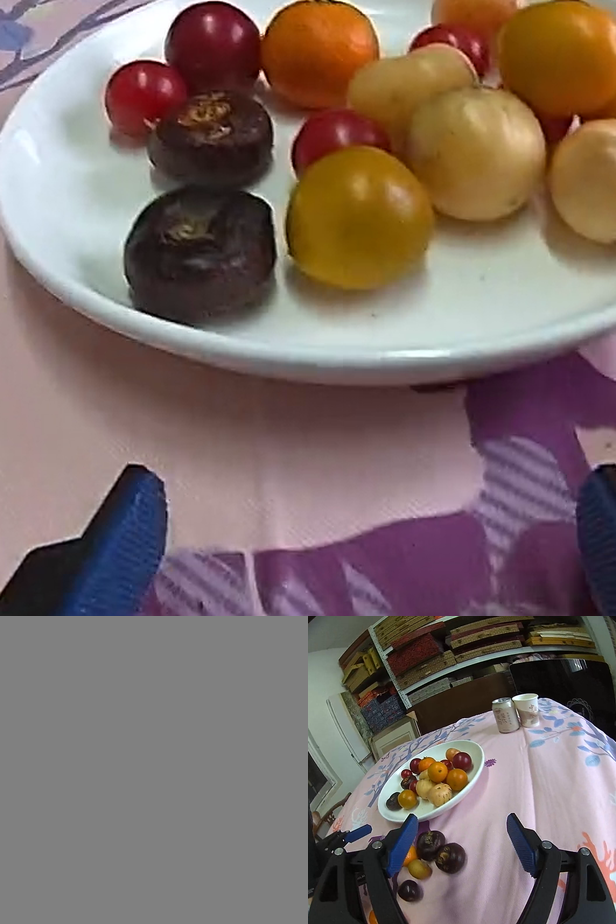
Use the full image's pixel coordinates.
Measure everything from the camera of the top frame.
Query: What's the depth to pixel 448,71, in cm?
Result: That's 21.0 cm.
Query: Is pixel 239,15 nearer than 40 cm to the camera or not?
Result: Yep.
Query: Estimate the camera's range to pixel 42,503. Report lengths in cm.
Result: Pixel 42,503 sits about 16.6 cm away.
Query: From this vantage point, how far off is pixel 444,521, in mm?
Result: Somewhere near 154 mm.
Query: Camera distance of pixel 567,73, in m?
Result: Pixel 567,73 sits about 0.188 m away.
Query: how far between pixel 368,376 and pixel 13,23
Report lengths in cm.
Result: About 35.0 cm.
